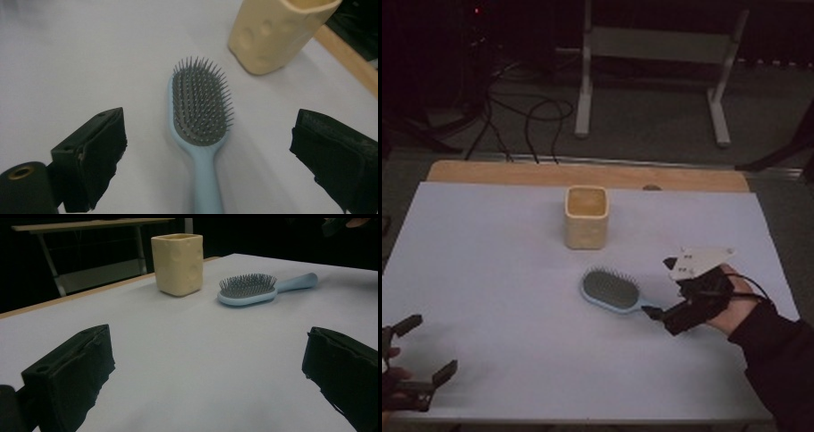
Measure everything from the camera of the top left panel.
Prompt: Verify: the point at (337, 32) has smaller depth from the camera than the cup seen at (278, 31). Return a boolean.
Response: False

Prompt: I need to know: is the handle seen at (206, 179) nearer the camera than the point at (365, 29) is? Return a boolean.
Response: True

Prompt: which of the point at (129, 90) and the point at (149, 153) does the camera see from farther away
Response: The point at (129, 90) is the more distant one.

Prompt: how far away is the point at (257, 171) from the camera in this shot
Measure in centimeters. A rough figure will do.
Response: Approximately 22 centimeters.

